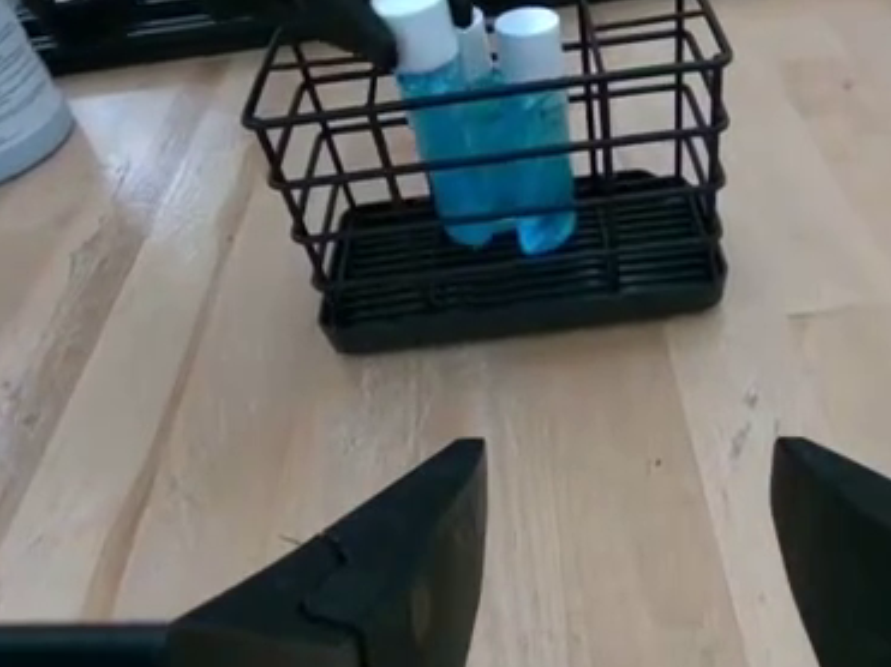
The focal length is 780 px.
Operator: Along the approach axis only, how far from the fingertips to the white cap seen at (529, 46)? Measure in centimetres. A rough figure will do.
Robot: 18 cm.
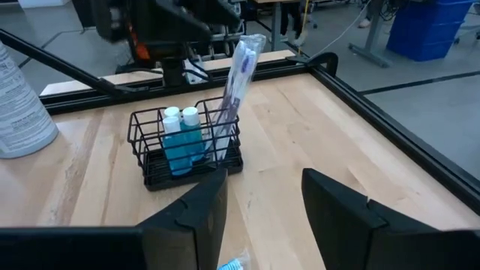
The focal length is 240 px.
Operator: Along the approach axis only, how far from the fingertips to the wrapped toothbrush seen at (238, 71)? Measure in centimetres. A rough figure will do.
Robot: 23 cm.
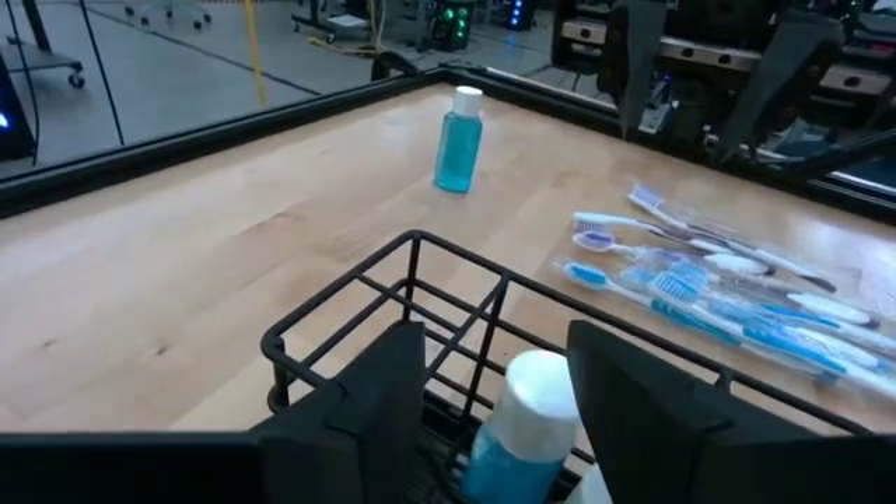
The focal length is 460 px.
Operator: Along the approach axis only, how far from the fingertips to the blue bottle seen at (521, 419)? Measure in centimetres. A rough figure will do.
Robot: 1 cm.
